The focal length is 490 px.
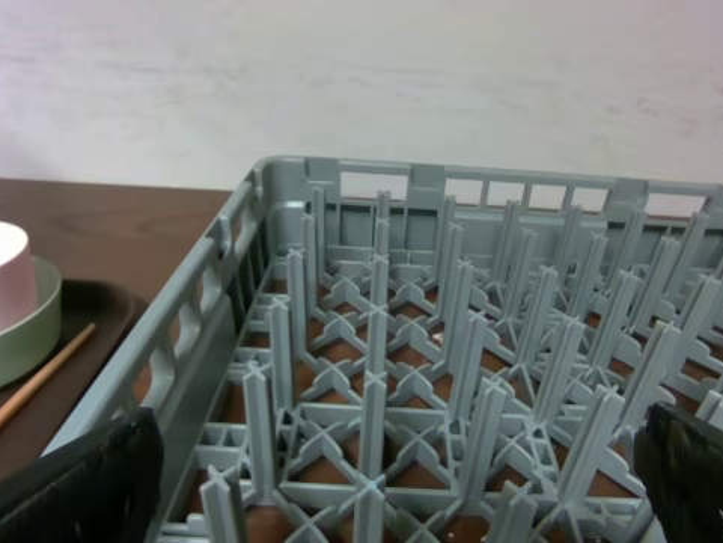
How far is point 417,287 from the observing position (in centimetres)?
42.0

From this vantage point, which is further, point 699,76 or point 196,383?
point 699,76

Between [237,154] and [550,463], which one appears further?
[237,154]

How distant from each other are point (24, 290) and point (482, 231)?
0.352 metres

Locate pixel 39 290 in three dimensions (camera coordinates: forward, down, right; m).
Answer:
(0.332, 0.012, -0.210)

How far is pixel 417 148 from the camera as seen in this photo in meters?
0.586

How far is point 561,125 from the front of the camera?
1.832 feet

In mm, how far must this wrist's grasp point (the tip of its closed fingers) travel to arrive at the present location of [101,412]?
137

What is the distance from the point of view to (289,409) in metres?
0.296

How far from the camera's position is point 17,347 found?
1.011ft

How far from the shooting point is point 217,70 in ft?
1.835

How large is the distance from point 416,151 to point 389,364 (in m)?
0.326

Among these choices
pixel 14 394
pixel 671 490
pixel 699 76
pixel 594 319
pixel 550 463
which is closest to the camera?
pixel 671 490

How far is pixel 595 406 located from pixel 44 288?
1.136ft

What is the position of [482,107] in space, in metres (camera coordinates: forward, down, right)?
(0.557, -0.189, 0.141)

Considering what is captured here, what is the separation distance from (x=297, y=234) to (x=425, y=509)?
0.907 feet

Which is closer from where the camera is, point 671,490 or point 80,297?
point 671,490

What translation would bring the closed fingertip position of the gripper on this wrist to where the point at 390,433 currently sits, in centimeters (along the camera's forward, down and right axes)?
(19.3, 6.1, 1.2)

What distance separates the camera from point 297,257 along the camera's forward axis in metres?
0.314

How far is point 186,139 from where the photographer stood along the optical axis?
0.601m

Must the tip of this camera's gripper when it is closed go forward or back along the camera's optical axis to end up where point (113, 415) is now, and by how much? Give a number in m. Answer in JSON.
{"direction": "forward", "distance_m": 0.101}

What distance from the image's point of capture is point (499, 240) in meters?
0.457

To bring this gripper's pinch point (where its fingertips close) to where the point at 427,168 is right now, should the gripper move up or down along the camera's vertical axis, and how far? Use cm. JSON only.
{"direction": "up", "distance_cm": 12.6}

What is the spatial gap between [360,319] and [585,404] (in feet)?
0.557

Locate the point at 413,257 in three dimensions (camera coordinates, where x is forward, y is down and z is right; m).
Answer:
(0.458, -0.013, 0.050)

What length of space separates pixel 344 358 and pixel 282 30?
0.382 m

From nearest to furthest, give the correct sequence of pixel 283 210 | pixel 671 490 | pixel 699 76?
pixel 671 490, pixel 283 210, pixel 699 76
